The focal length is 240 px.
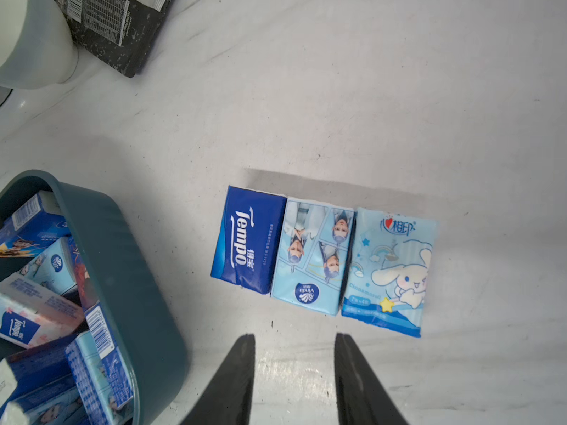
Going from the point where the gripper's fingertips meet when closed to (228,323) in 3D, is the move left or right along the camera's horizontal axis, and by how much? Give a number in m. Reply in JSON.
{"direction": "left", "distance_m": 0.055}

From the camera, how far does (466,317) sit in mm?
162

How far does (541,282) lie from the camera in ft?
0.494

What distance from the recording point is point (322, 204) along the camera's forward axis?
17.4cm

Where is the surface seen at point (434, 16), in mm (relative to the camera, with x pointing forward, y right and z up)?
(185, 122, 147)

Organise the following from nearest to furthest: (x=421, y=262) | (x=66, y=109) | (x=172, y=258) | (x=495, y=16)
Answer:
(x=421, y=262) < (x=495, y=16) < (x=172, y=258) < (x=66, y=109)

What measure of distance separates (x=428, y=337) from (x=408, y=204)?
92mm

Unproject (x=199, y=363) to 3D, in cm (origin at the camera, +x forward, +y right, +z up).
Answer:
(22.4, -7.7, -13.1)

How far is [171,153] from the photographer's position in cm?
25.7

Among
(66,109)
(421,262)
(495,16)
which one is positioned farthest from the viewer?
(66,109)

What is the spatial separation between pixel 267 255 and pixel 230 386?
11.7cm

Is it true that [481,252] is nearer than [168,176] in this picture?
Yes

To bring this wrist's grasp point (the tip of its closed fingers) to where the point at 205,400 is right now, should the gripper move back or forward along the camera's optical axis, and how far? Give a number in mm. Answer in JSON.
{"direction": "back", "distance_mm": 31}

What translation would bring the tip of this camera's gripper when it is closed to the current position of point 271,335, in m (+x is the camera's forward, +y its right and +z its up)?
(0.110, -0.014, -0.048)

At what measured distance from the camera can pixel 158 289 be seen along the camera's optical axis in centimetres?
23.8

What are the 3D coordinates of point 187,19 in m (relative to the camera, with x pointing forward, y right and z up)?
(0.267, -0.104, 0.198)

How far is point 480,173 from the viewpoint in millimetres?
166

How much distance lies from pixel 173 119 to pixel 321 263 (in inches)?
8.39

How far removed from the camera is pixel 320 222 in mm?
172

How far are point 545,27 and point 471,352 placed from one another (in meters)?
0.221

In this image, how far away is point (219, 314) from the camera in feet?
0.729

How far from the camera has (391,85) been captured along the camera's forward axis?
19.1cm

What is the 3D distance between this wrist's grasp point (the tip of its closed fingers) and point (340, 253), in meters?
0.083

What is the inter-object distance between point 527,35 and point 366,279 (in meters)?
0.201

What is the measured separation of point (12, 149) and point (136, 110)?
22.3cm

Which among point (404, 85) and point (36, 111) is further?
point (36, 111)
